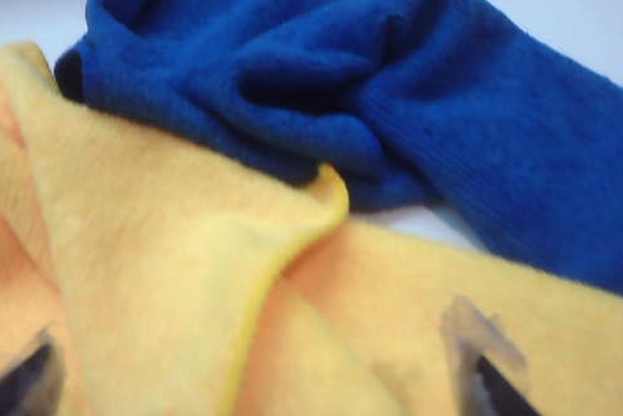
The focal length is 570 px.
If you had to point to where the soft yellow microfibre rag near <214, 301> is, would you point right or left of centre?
left
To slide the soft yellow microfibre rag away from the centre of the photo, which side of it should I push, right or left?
right
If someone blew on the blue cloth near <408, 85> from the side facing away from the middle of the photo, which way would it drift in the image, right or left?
left
